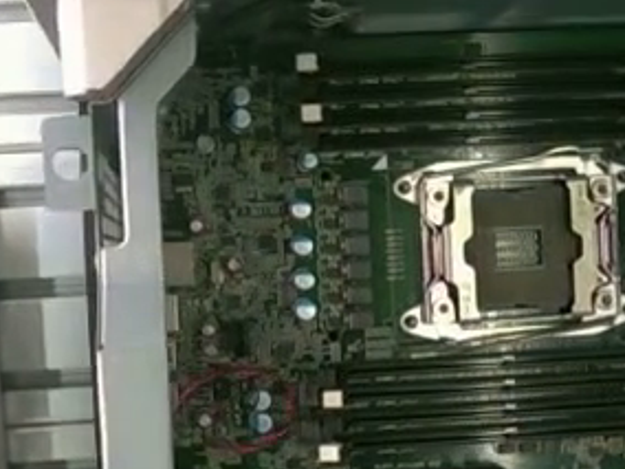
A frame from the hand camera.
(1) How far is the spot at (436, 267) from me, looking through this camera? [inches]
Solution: 14.5 in
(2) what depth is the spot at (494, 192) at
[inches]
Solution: 14.8 in
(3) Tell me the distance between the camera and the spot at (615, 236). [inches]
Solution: 15.0 in
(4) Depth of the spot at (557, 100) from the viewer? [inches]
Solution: 15.0 in
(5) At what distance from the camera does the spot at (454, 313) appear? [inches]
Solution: 14.5 in
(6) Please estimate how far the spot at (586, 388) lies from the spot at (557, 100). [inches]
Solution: 4.8 in
